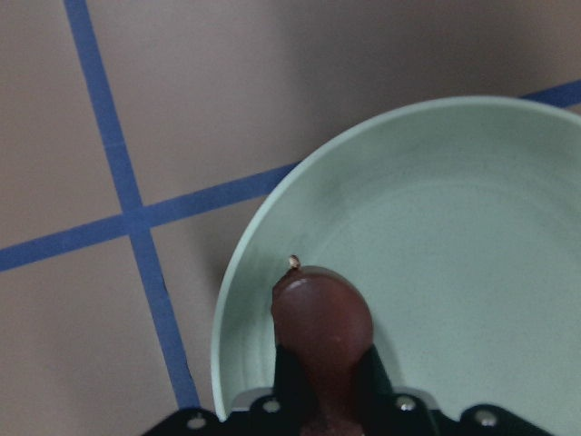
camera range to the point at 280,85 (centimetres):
18
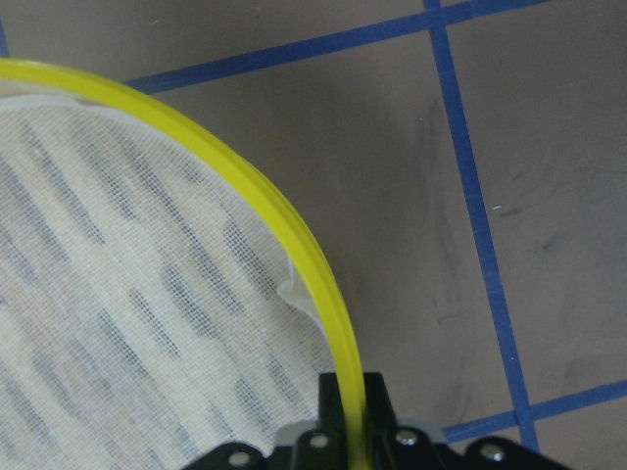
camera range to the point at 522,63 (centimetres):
26
